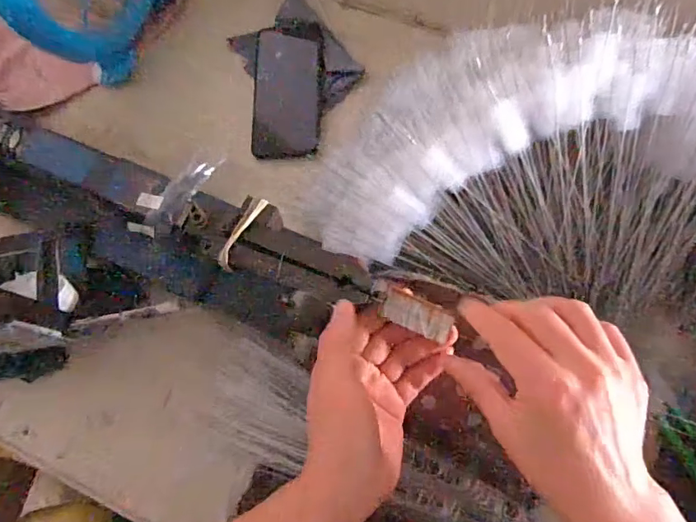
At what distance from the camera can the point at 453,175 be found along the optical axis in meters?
0.385

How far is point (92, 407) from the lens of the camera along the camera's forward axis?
0.479 meters

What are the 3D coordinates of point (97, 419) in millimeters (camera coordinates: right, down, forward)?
(-244, 154, 476)

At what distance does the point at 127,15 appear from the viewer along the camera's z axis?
57.7cm

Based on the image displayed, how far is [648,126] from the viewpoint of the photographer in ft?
1.244

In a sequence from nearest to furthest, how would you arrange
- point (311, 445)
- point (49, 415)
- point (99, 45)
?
point (311, 445)
point (49, 415)
point (99, 45)

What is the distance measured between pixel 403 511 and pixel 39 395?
1.195 ft

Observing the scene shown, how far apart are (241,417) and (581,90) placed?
1.322ft

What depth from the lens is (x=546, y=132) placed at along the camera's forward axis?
1.212 ft

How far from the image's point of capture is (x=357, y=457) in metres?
0.298

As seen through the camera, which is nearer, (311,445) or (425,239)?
(311,445)

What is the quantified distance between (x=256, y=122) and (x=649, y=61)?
1.238ft

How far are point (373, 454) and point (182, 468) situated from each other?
244 millimetres

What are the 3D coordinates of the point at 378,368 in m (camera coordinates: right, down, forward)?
(0.021, 0.075, 0.342)

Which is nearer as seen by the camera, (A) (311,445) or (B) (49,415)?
(A) (311,445)

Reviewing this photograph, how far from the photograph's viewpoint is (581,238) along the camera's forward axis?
0.439 m

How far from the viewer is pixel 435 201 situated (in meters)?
0.404

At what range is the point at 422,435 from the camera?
42.0cm

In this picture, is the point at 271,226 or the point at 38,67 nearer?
the point at 271,226

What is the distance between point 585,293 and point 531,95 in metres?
0.199

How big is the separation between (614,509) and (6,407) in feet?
1.709

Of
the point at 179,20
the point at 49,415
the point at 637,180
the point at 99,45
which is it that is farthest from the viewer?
the point at 179,20

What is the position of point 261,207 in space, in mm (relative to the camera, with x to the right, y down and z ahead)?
(-62, -38, 350)
